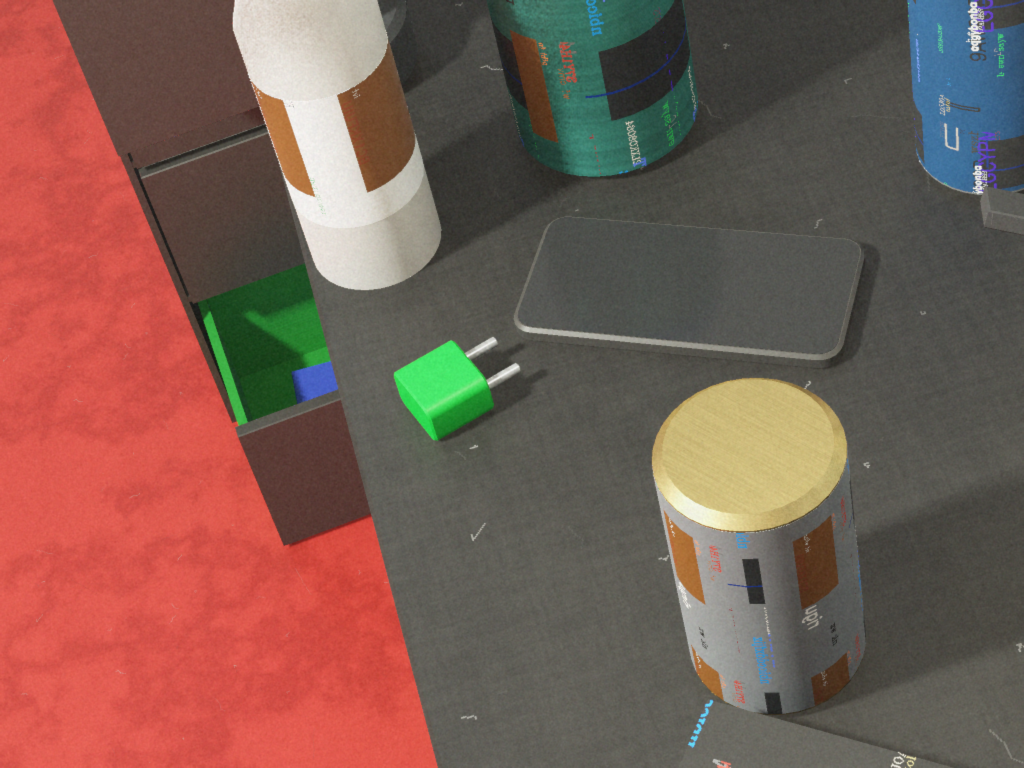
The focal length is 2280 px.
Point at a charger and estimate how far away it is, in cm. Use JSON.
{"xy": [449, 387], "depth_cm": 94.5}
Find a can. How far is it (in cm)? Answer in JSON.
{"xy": [763, 543], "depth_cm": 75.6}
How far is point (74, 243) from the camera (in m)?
2.259
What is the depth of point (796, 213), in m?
1.004
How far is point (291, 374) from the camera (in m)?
2.081
